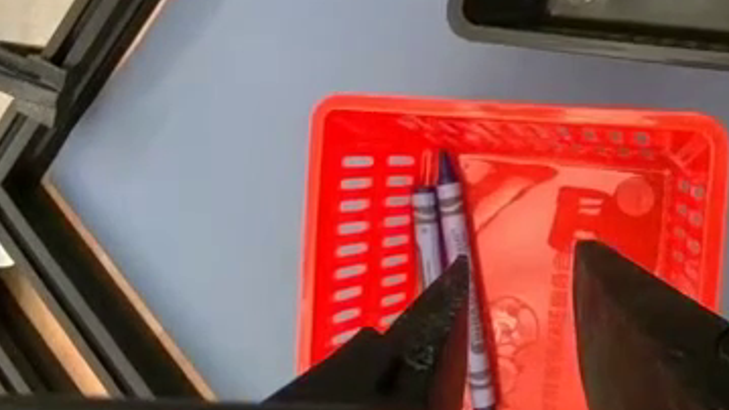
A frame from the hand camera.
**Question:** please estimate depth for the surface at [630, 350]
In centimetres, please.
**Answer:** 7.8

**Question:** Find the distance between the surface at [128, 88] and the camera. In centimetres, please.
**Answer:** 30.6

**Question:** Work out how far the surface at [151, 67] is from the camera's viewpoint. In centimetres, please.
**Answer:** 29.9

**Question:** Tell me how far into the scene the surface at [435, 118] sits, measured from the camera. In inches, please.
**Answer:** 7.3

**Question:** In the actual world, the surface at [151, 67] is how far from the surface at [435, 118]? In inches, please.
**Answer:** 6.4

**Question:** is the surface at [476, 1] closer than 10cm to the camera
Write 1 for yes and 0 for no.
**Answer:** 0

